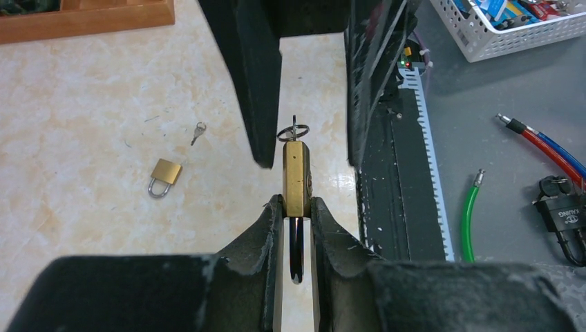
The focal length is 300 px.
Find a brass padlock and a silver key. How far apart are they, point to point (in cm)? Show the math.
Brass padlock: pixel (167, 169), depth ≈ 44.6 cm
Silver key: pixel (200, 127), depth ≈ 48.7 cm
Gap across the image ≈ 7.7 cm
Depth gap = 48.7 - 44.6 = 4.1 cm
Total distance = √(gap across the image² + depth gap²) = √(7.7² + 4.1²) = 8.7 cm
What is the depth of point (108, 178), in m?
0.45
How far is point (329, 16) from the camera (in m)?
0.15
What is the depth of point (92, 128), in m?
0.48
